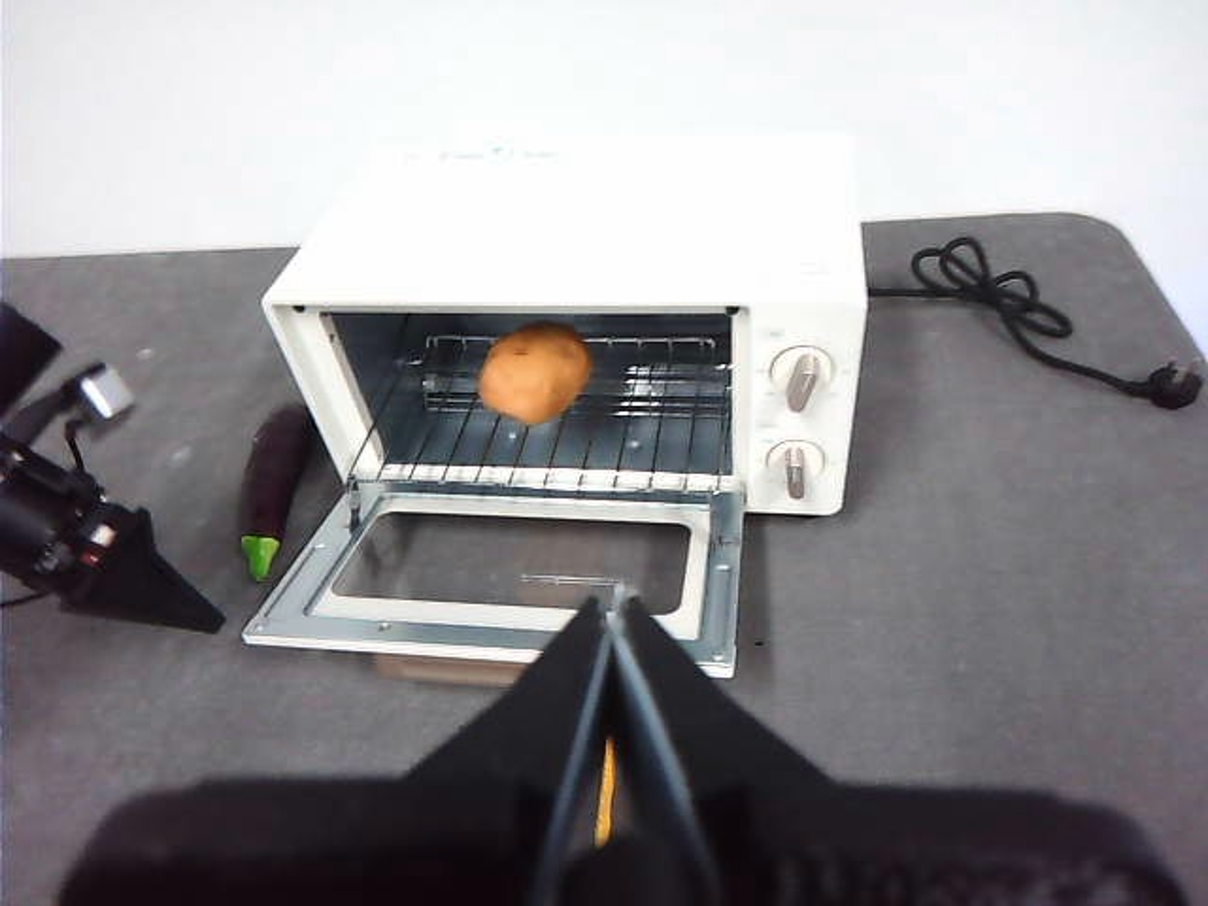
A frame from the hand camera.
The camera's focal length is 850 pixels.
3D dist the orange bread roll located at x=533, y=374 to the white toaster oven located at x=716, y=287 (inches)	5.4
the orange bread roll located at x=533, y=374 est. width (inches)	2.5
